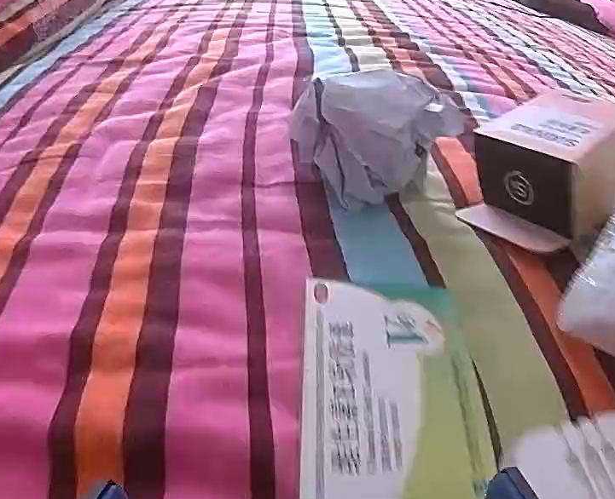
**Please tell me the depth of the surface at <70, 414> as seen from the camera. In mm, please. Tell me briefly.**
148 mm.

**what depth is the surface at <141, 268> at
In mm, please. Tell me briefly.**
About 207 mm from the camera.

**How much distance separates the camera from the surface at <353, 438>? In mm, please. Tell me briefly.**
125 mm.

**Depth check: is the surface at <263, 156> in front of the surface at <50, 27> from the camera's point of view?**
yes

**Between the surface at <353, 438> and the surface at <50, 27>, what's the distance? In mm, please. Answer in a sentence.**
It comes to 563 mm.

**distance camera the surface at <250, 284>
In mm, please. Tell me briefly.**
204 mm, roughly.

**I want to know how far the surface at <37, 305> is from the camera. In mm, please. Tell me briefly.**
Estimated at 186 mm.

